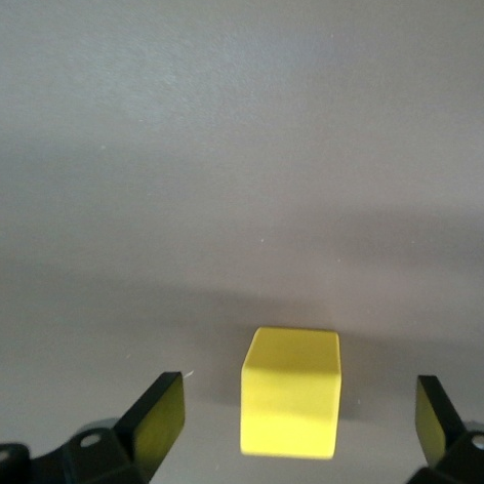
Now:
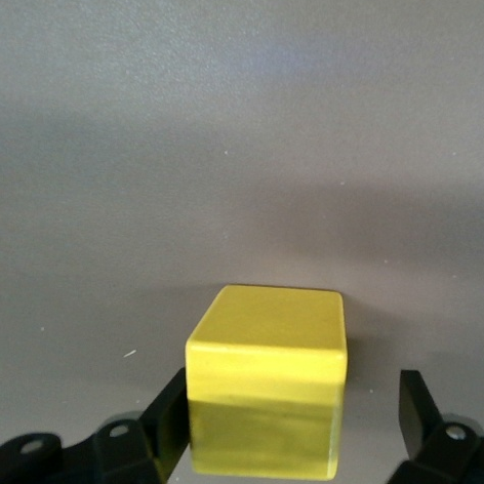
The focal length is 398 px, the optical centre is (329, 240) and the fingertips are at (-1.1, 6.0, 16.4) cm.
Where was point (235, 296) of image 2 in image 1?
[267, 334]
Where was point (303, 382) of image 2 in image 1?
[314, 395]
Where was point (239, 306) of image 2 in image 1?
[271, 342]
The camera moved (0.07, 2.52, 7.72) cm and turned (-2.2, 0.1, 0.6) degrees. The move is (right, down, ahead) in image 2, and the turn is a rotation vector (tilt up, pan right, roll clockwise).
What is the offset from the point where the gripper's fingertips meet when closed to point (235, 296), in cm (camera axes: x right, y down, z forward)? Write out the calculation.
Same point in image 1: (267, 334)
Lens distortion: small
With the camera's turn undone = (267, 334) rotated by (2.2, -0.1, -0.6) degrees = (268, 319)
Parallax in x = 268 − 235 = 33 px
Pixels from centre = 268 − 329 = -61 px
Depth = (focal length × move right − pixels from centre × move ahead) ÷ parallax = (398 × 0.07 − (-61) × 7.72) ÷ 33 = (27.86 − (-470.92)) ÷ 33 = 498.78 ÷ 33 = 15.1 cm
Right of the camera = (x − centre x) × depth ÷ focal length = (235 − 329) × 15.1 ÷ 398 = -3.6 cm
Down from the camera = (y − centre y) × depth ÷ focal length = (296 − 240) × 15.1 ÷ 398 = 2.1 cm
From the fingertips = (right, down, depth) − fingertips = (-3.6, 2.1, 15.1) − (-1.1, 6.0, 16.4) = (-2.5, -3.9, -1.3) cm
Is that point where the fingertips would close? no
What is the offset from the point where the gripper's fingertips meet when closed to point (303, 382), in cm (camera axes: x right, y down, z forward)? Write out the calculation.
Same point in image 1: (314, 395)
Lens distortion: small, but the point shifts too little to triangulate reliably
Depth by eye ≈ 12.5 cm
Right of the camera = (x − centre x) × depth ÷ focal length = (303 − 329) × 12.5 ÷ 398 = -0.8 cm
Down from the camera = (y − centre y) × depth ÷ focal length = (382 − 240) × 12.5 ÷ 398 = 4.5 cm
From the fingertips = (right, down, depth) − fingertips = (-0.8, 4.5, 12.5) − (-1.1, 6.0, 16.4) = (0.3, -1.5, -3.9) cm
Is that point where the fingertips would close? no
